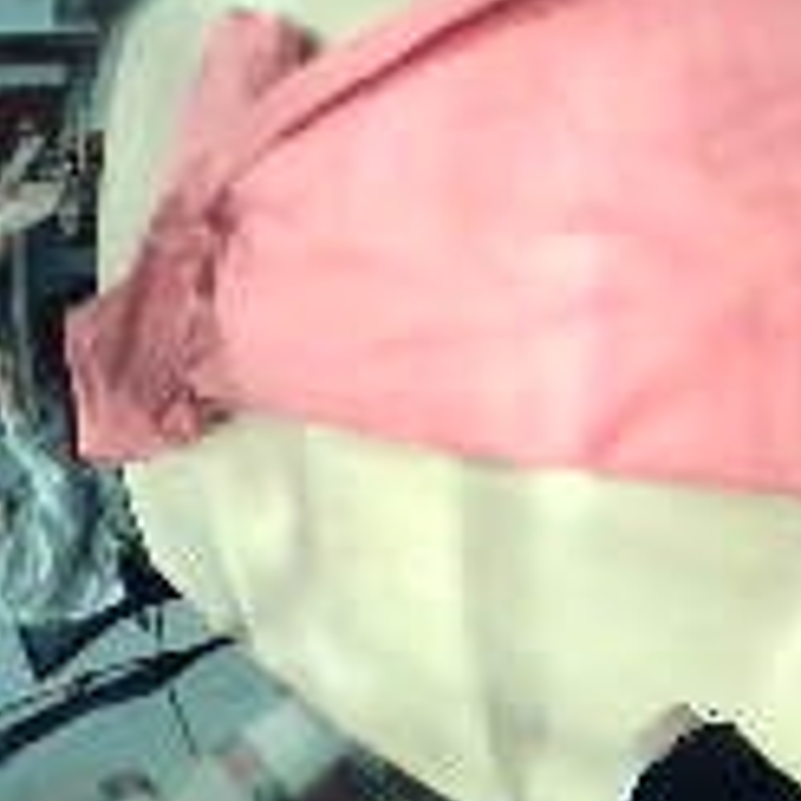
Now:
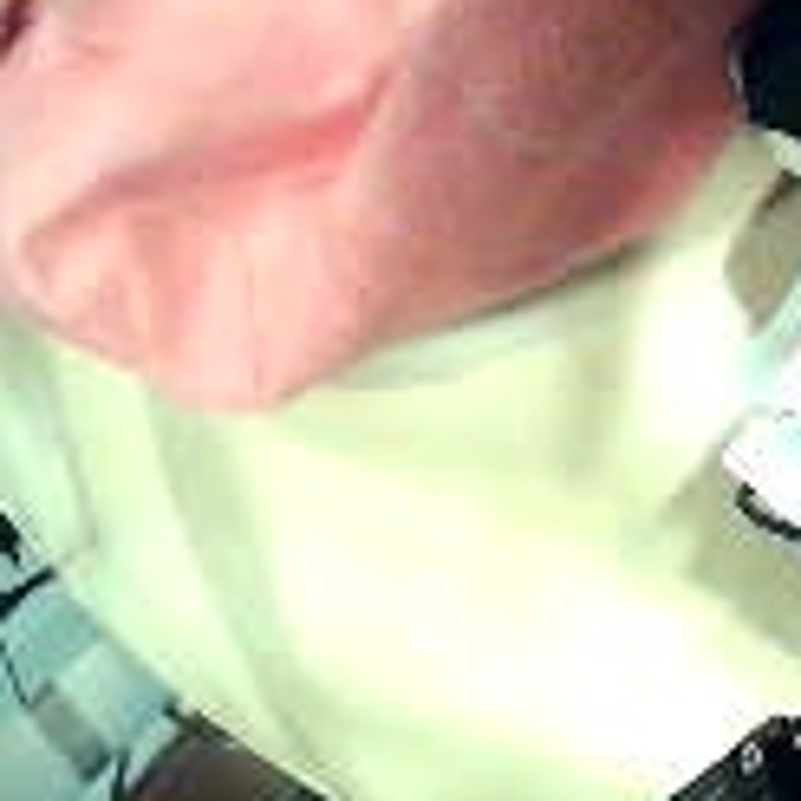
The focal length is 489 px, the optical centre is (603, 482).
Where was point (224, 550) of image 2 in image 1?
[504, 628]
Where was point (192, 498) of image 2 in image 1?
[483, 592]
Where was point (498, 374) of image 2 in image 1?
[747, 531]
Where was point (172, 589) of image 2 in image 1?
[422, 657]
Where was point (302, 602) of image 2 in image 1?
[569, 662]
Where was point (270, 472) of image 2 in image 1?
[572, 577]
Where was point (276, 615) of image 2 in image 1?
[538, 673]
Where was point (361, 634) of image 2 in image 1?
[614, 682]
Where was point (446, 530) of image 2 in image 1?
[701, 612]
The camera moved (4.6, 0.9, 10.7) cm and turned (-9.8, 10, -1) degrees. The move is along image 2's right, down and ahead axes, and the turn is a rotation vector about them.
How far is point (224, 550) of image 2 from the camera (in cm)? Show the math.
In image 1: (504, 628)
Lens distortion: too large to triangulate
Estimated depth ≈ 16.7 cm
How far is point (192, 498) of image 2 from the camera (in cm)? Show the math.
In image 1: (483, 592)
Lens distortion: too large to triangulate
Estimated depth ≈ 15.9 cm
